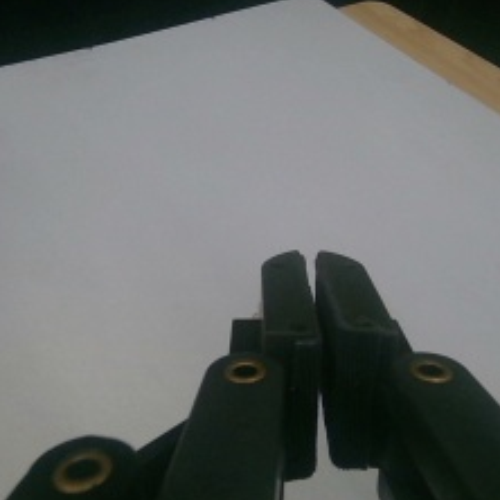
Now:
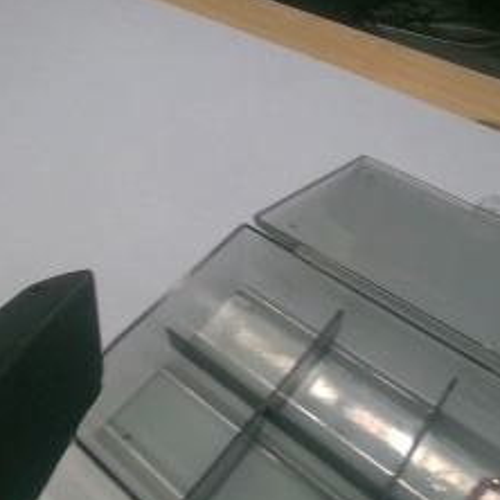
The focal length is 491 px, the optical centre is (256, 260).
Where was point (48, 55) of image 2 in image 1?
[331, 128]
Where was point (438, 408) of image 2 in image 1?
out of view
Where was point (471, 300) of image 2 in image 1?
out of view
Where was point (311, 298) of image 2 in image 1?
out of view
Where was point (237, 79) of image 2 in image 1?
out of view
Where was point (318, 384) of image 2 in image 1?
out of view
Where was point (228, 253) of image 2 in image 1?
out of view
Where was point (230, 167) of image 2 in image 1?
out of view
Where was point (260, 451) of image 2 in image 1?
out of view
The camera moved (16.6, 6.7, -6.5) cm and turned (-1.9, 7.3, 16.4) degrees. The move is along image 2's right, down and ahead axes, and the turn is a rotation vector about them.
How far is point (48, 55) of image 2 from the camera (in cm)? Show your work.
Same point in image 1: (331, 128)
Lens distortion: small
Without the rotation = (331, 128) rotated by (1.9, -7.3, -16.4) degrees = (227, 104)
Shift in x = 227 - 48 = 179 px
Pixels from centre = 227 - 256 = -29 px
Depth = (focal length · move right - pixels from centre · move ahead) / shift = (491 · 16.6 - (-29) · (-6.5)) / 179 = (8150.6 - 188.5) / 179 = 7962.1 / 179 = 44.5 cm
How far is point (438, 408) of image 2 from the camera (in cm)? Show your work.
Same point in image 1: out of view, so can't triangulate
Estimated depth ≈ 22.0 cm
